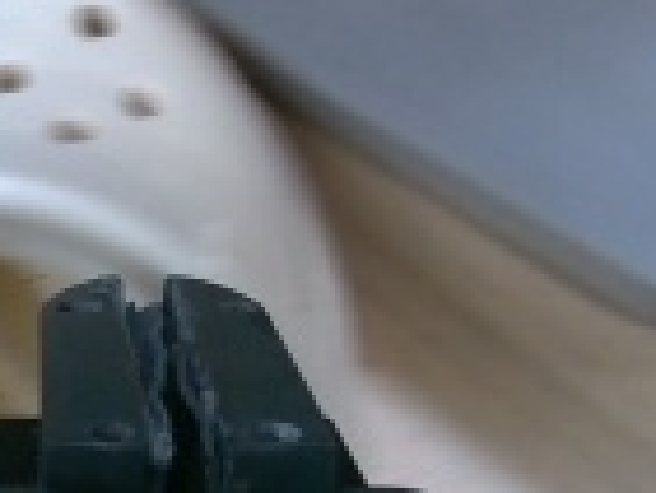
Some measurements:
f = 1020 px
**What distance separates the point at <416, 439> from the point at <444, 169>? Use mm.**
Close to 59 millimeters.

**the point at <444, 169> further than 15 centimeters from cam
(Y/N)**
Y.

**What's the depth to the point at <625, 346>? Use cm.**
About 21.4 centimeters from the camera.

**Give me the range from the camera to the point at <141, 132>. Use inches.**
That's 6.6 inches.

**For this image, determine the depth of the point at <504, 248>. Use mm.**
Approximately 227 millimeters.

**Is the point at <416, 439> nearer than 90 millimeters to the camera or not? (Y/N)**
N.

